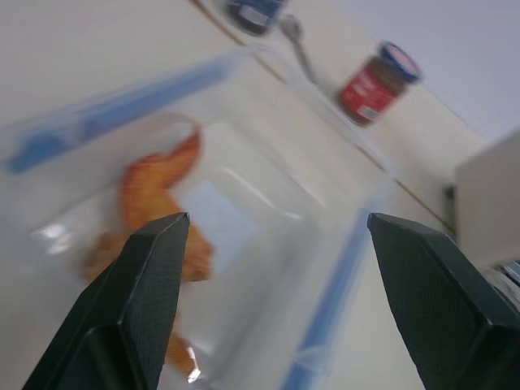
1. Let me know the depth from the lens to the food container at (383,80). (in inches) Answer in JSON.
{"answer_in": 13.4}
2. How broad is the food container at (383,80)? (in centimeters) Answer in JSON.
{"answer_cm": 5.1}
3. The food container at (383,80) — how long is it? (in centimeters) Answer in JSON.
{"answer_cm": 9.2}
